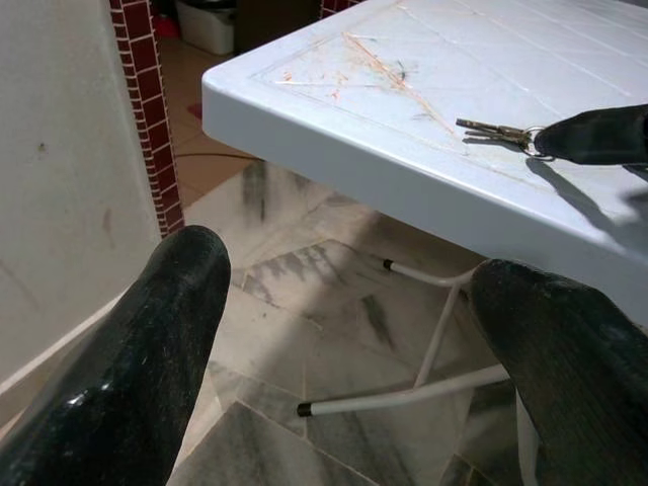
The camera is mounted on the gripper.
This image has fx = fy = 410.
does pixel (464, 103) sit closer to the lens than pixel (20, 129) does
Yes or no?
Yes.
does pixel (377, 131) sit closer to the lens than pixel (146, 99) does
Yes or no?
Yes.
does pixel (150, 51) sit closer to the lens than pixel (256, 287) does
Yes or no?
Yes.
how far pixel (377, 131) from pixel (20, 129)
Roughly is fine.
0.55m.
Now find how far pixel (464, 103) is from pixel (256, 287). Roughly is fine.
0.79m.
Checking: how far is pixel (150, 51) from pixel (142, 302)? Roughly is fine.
0.71m.
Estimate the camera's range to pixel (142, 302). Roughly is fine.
0.07m.
